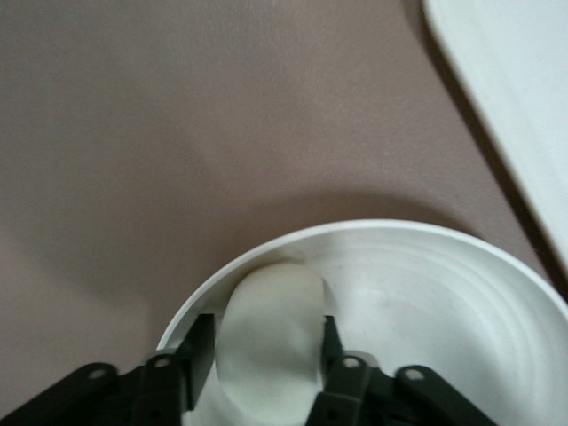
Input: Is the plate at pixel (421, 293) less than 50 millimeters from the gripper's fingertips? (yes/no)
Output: No
